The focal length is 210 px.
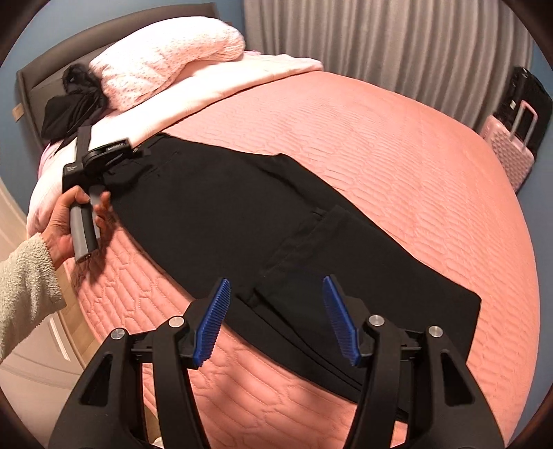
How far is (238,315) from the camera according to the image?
0.196 m

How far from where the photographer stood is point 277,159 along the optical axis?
1.246 ft

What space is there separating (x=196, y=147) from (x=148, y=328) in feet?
1.207

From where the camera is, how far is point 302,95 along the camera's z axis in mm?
662

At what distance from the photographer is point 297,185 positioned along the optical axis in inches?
13.07

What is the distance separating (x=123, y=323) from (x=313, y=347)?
0.737ft

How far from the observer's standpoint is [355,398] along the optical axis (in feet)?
0.468

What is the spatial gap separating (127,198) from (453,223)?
1.995 feet

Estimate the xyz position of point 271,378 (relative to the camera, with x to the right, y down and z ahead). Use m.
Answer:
(-0.004, 0.147, 0.168)

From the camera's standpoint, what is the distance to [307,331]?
185 mm

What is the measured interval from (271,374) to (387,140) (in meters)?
0.563

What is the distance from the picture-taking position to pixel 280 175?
34.9cm

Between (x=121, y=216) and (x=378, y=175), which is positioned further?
(x=378, y=175)

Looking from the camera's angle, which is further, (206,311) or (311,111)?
(311,111)

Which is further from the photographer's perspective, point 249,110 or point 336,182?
point 249,110

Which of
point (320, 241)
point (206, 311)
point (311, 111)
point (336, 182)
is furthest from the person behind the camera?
point (311, 111)

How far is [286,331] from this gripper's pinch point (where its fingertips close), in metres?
0.086

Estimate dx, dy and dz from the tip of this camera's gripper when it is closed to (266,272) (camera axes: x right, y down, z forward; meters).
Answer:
(-0.011, 0.012, 0.094)

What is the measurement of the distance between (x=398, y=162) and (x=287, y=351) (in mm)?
439

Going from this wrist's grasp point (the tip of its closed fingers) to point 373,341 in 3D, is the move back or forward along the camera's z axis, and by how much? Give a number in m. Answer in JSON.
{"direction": "back", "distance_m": 0.063}

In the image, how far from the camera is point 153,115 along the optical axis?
19.85 inches

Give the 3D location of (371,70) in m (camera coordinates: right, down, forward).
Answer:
(0.722, -1.191, 1.173)

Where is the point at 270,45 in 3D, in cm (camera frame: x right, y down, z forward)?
(-5.8, -172.9, 147.5)

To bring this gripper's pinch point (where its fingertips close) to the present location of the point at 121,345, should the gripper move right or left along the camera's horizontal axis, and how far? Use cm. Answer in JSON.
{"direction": "left", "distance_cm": 6.1}

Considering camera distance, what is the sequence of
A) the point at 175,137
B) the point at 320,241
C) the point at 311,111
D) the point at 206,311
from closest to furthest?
1. the point at 206,311
2. the point at 320,241
3. the point at 175,137
4. the point at 311,111

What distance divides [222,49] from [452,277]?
126.6 centimetres

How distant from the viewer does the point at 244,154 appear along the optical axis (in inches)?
15.53
